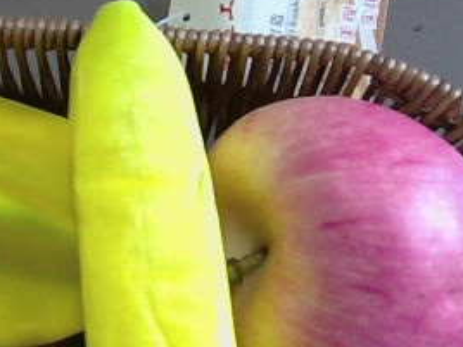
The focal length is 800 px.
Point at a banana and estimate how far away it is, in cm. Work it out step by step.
Location: (158, 318)
Endpoints: (83, 304), (227, 285)
Apparent size = sqrt((227 - 83)**2 + (304 - 285)**2) = 145 px
Physical size ~ 3.2 cm
Distance = focal length * physical size / apparent size = 800 * 3.2 / 145 = 17.7 cm
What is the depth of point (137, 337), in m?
0.172
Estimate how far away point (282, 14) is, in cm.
26.2
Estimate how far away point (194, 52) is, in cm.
22.9
